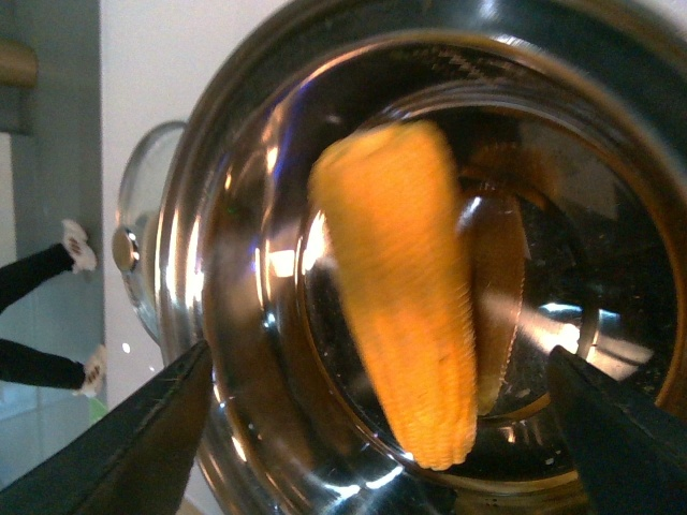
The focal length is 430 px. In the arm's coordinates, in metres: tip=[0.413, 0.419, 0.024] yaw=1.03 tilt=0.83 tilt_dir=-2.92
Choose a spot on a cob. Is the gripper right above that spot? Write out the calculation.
Cob: pixel (404, 321)
Spot straight below the gripper: (515, 321)
Offset right in the picture ~ -0.023 m
Offset up in the picture ~ 0.003 m
Picture right, in the arm's axes = (cos(yaw), sin(yaw)) = (cos(1.03), sin(1.03)) = (0.515, 0.857)
Picture up, in the arm's axes = (-sin(yaw), cos(yaw)) = (-0.857, 0.515)
Move = offset right * picture right + offset up * picture up = -0.023 * (0.515, 0.857) + 0.003 * (-0.857, 0.515) = (-0.014, -0.018) m
New position = tip + move = (0.413, 0.419) + (-0.014, -0.018) = (0.399, 0.401) m
Distance to move = sqrt((-0.014)**2 + (-0.018)**2) = 0.023 m
Lined up (within 0.02 m)? 0.023 >= 0.02, so no
